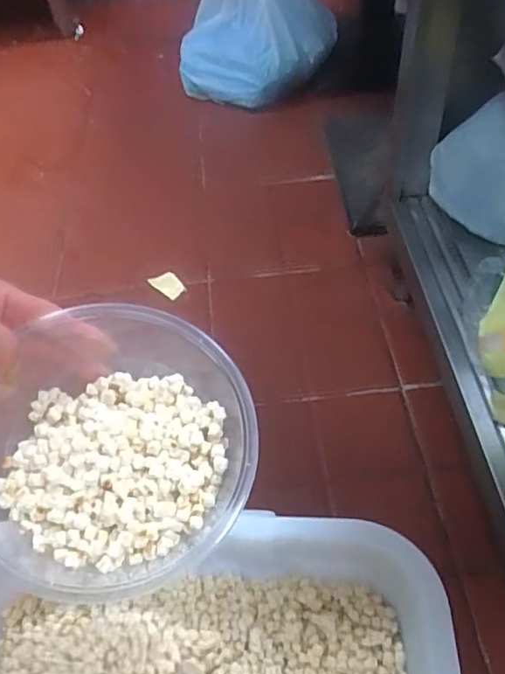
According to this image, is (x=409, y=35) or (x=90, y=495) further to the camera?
(x=409, y=35)

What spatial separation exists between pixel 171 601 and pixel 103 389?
0.211 m

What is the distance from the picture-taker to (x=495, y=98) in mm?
734

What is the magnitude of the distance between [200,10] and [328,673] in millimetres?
1597

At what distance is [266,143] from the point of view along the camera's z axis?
136.3 cm

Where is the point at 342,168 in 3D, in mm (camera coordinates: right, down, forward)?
(191, -355, 1206)

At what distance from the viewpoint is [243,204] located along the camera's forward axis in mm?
1292

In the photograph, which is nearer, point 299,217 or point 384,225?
point 384,225

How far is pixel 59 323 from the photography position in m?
0.346

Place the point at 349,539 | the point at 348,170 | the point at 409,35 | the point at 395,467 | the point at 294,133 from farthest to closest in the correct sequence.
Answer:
the point at 294,133 → the point at 348,170 → the point at 409,35 → the point at 395,467 → the point at 349,539

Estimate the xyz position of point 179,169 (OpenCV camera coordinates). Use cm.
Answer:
(-17.9, -41.1, 141.4)

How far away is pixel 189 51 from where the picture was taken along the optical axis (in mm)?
1479

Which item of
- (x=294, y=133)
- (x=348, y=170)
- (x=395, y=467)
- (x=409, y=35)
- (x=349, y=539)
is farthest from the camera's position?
(x=294, y=133)

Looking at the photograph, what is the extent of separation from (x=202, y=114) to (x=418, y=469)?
1.111m

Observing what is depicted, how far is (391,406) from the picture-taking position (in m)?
0.856

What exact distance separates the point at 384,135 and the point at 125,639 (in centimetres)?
103.8

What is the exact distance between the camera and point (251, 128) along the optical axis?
1.458 metres

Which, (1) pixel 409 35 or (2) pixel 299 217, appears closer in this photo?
(1) pixel 409 35

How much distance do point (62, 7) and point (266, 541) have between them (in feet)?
6.182

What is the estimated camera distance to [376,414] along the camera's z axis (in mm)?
859

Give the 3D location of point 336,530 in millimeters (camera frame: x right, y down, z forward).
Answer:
(65, 148, 410)

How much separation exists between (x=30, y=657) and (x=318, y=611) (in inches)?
9.15

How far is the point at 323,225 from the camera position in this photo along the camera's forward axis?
1.186 metres
